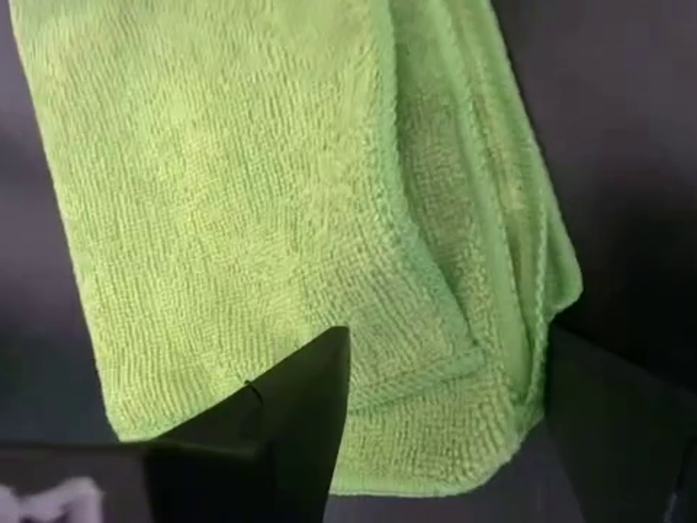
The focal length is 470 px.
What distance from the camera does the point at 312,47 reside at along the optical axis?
11.4 centimetres

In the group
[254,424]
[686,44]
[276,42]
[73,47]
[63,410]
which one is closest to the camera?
[254,424]

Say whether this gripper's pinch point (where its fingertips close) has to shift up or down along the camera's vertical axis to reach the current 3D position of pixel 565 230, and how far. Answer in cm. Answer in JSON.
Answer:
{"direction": "up", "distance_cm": 2.6}

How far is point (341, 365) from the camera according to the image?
3.66 inches

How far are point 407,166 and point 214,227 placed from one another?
6.0 centimetres

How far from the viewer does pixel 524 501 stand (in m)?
0.113

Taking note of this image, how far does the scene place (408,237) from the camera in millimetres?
100

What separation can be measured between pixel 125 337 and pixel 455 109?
0.384 ft

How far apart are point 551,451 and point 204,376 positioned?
3.81 inches

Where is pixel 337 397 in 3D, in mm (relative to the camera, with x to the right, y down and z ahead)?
(-2, 26, 90)

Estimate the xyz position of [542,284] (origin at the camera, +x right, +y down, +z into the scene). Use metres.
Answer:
(0.042, 0.005, 0.097)

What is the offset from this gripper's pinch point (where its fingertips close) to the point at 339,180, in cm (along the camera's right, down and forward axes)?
(-2.4, -3.8, 0.2)

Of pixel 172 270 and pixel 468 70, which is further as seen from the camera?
pixel 172 270

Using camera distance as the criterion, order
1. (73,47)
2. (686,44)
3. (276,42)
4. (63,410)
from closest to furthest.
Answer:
(686,44)
(276,42)
(73,47)
(63,410)

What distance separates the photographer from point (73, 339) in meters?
0.207

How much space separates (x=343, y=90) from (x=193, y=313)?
3.01 inches

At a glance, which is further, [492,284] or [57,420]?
[57,420]

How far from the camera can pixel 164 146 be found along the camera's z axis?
14.1cm

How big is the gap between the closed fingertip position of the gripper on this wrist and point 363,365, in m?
0.019

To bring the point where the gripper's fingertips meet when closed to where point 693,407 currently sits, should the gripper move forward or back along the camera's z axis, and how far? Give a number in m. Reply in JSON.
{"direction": "back", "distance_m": 0.046}

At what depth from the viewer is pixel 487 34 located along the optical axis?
3.97 inches

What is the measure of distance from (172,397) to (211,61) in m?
0.096

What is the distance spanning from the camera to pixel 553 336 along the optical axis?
9.3cm

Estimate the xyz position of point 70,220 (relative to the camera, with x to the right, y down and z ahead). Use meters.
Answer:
(-0.088, -0.013, 0.158)

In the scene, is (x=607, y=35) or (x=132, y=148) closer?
(x=607, y=35)

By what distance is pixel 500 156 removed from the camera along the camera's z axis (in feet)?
0.327
